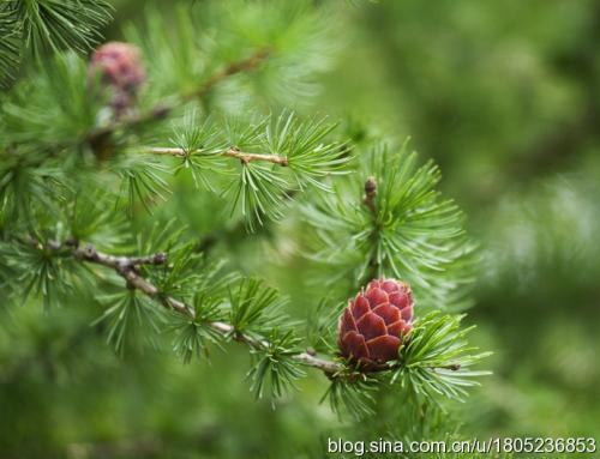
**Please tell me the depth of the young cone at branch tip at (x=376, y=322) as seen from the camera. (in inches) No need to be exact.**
approximately 10 in

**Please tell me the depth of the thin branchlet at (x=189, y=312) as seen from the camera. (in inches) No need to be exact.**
approximately 11 in

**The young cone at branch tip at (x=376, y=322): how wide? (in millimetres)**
approximately 16 mm

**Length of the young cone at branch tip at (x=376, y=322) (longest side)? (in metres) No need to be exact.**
approximately 0.02 m

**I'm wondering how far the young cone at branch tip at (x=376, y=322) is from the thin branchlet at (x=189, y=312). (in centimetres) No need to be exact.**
approximately 5 cm

